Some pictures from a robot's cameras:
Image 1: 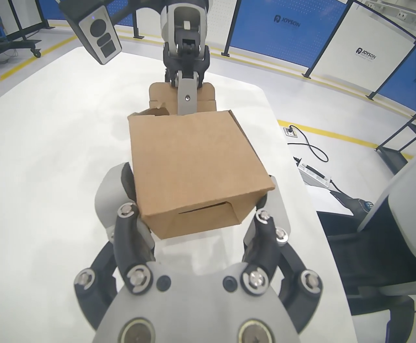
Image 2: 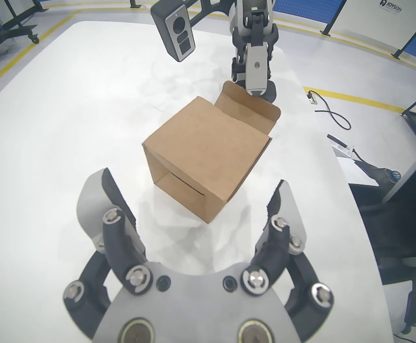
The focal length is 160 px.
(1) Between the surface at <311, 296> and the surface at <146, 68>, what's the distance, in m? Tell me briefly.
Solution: Roughly 0.39 m.
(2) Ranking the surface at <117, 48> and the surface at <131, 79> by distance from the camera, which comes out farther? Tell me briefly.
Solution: Looks like the surface at <117, 48>.
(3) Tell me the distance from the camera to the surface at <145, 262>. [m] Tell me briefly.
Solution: It's about 0.06 m away.
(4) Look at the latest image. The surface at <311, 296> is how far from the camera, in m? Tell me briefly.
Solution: 0.06 m from the camera.
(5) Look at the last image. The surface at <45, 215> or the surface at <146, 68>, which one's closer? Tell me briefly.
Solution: That's the surface at <45, 215>.
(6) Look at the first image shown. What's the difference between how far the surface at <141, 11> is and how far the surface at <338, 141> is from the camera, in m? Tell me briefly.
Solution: About 0.56 m further away.
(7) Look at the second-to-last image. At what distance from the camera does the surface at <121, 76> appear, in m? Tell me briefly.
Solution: 0.37 m, roughly.
